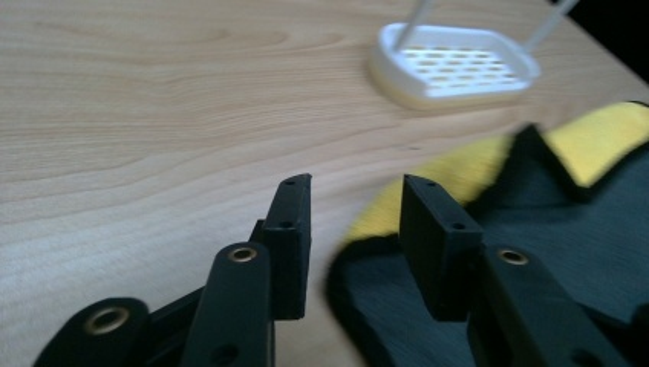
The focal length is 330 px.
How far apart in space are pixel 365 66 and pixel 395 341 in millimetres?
193

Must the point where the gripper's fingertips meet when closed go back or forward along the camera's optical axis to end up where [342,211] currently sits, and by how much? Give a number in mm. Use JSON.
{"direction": "forward", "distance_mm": 58}

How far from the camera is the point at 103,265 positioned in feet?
0.401

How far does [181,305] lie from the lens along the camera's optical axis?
0.065 metres

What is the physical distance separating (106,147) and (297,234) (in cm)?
12.1

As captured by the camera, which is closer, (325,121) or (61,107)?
(61,107)

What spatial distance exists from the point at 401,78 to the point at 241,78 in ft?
0.343

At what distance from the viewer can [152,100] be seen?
0.558 ft

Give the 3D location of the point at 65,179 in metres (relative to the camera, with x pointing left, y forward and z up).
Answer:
(0.106, 0.134, 0.002)

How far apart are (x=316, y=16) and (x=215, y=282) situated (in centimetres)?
25.9

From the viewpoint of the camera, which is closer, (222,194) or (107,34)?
(222,194)

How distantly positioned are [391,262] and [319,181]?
5.5 cm

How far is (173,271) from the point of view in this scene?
129mm

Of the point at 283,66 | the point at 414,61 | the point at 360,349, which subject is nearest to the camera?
the point at 360,349

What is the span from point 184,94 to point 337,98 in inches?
3.69

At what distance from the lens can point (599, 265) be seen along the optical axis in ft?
0.667

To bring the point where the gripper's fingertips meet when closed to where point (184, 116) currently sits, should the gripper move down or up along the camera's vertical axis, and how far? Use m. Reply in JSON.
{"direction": "up", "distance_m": 0.042}

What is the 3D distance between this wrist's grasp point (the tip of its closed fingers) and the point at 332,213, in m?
0.056

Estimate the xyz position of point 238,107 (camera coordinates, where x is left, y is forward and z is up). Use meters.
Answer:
(0.049, 0.186, 0.043)

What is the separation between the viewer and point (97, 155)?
144 millimetres

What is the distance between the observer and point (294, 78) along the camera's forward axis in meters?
0.216

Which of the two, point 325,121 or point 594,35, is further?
point 594,35

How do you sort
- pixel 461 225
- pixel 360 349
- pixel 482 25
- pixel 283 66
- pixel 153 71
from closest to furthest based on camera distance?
1. pixel 461 225
2. pixel 360 349
3. pixel 153 71
4. pixel 283 66
5. pixel 482 25

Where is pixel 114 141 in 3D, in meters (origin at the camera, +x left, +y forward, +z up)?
(0.096, 0.150, 0.019)

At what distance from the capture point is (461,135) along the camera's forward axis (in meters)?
0.243

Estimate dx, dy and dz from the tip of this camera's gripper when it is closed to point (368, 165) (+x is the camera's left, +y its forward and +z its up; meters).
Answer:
(-0.016, 0.082, 0.018)

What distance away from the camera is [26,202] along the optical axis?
0.410 feet
